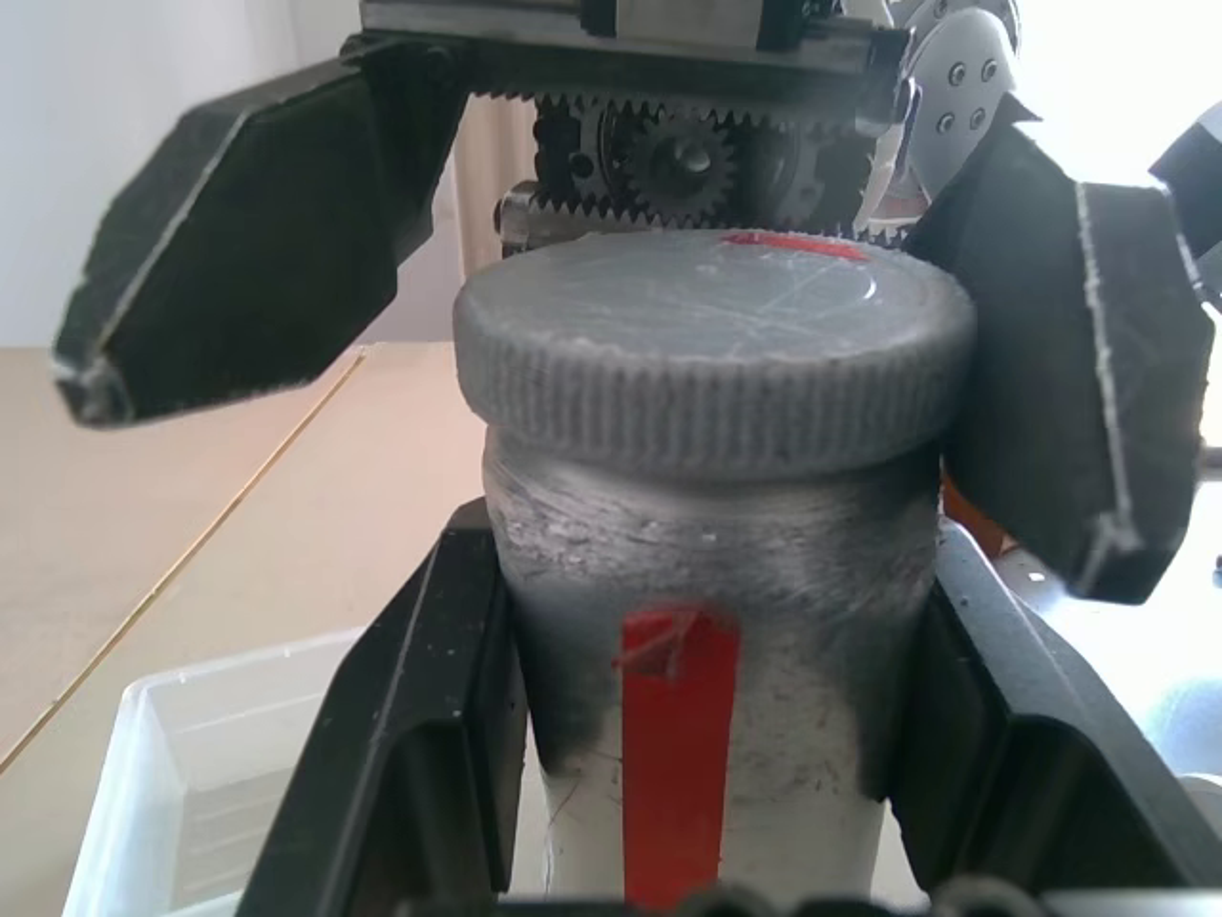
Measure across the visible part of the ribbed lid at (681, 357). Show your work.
Physical span ≈ 4.1 cm
Edges: (457, 357), (967, 357)
Apparent span = 967 - 457 = 510 px
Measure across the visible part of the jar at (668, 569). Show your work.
Physical span ≈ 3.9 cm
Edges: (503, 569), (932, 569)
Apparent span = 932 - 503 = 429 px
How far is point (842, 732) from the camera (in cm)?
6.8
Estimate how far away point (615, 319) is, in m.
0.06
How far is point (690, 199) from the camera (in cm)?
10.5
